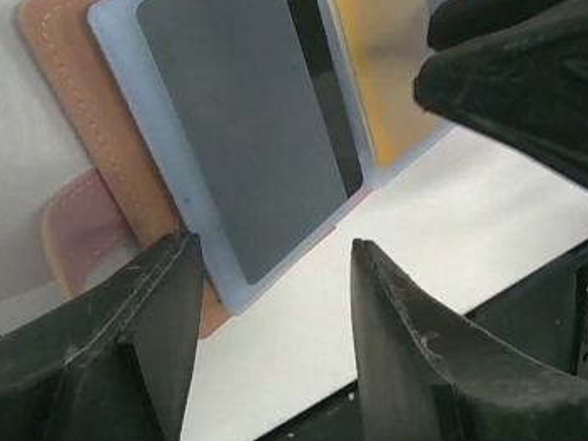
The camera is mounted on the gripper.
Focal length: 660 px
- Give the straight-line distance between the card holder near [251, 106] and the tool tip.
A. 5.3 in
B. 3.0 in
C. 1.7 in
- C.
